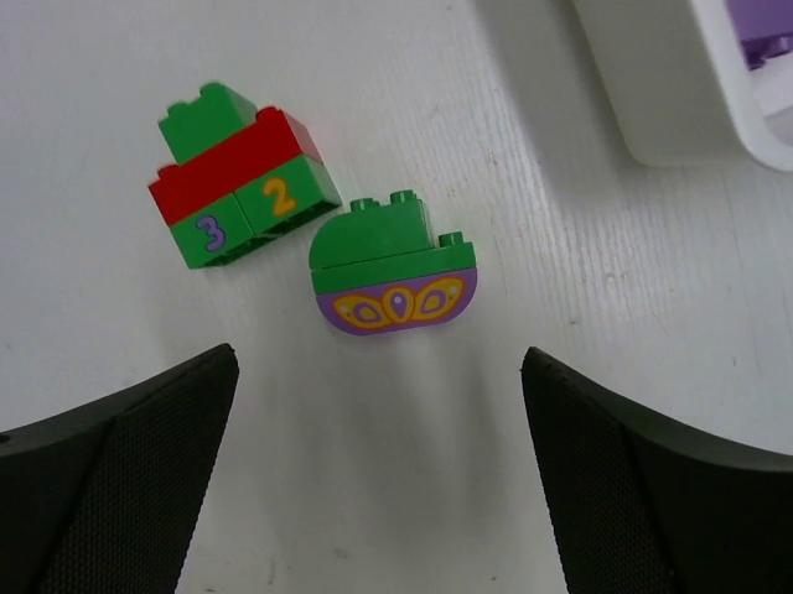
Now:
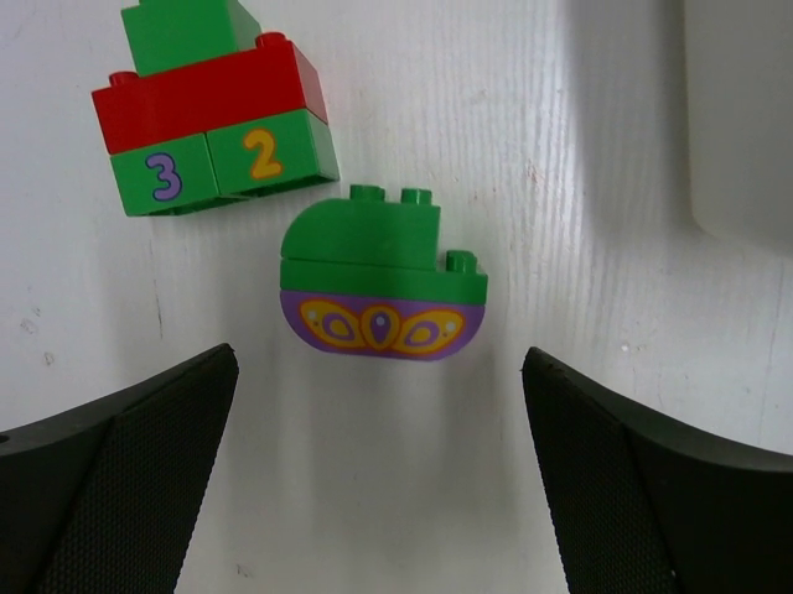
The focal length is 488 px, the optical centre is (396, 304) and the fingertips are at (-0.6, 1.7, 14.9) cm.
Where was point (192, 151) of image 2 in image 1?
[227, 208]
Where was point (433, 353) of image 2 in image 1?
[445, 315]
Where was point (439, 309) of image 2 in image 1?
[441, 279]
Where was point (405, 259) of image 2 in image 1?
[405, 246]
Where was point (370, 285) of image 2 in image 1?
[383, 273]
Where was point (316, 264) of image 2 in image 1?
[338, 268]
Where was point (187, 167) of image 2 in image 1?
[226, 221]
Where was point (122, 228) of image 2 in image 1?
[185, 286]
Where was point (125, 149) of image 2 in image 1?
[179, 220]
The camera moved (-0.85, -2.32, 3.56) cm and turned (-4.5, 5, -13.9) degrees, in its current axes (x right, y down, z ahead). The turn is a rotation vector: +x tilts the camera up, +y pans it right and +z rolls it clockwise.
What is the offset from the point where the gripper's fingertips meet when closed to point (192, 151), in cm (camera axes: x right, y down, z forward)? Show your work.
Match in image 1: (227, 208)
Lens distortion: small
With the camera's turn undone = (227, 208) rotated by (4.5, -5, 13.9) degrees = (208, 118)
Shift in y = 118 - 151 = -33 px
Pixels from centre = 118 - 304 = -186 px
Depth = (focal length × move down - pixels from centre × move ahead) / shift = (488 × (-2.32) - (-186) × 3.56) / (-33) = (-1132.16 - (-662.16)) / (-33) = -470 / (-33) = 14.2 cm
Right of the camera = (x - centre x) × depth / focal length = (192 - 396) × 14.2 / 488 = -5.9 cm
Down from the camera = (y - centre y) × depth / focal length = (151 - 304) × 14.2 / 488 = -4.5 cm
From the fingertips = (right, down, depth) - fingertips = (-5.9, -4.5, 14.2) - (-0.6, 1.7, 14.9) = (-5.3, -6.2, -0.7) cm
Between the fingers? no
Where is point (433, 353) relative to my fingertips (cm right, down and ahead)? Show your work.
Match in image 1: (445, 315)
Lens distortion: small
With the camera's turn undone = (445, 315) rotated by (4.5, -5, 13.9) degrees = (403, 283)
Shift in y = 283 - 353 = -70 px
Pixels from centre = 283 - 304 = -21 px
Depth = (focal length × move down - pixels from centre × move ahead) / shift = (488 × (-2.32) - (-21) × 3.56) / (-70) = (-1132.16 - (-74.76)) / (-70) = -1057.4 / (-70) = 15.1 cm
Right of the camera = (x - centre x) × depth / focal length = (433 - 396) × 15.1 / 488 = 1.1 cm
Down from the camera = (y - centre y) × depth / focal length = (353 - 304) × 15.1 / 488 = 1.5 cm
From the fingertips = (right, down, depth) - fingertips = (1.1, 1.5, 15.1) - (-0.6, 1.7, 14.9) = (1.7, -0.2, 0.2) cm
Between the fingers? yes
